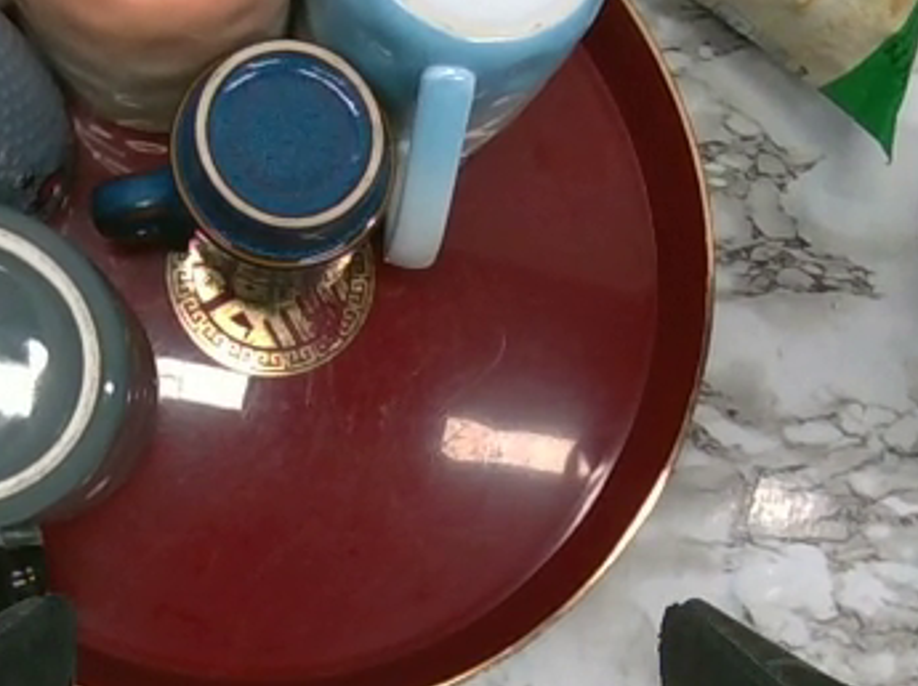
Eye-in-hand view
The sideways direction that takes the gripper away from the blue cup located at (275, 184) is right.
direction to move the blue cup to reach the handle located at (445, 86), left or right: right
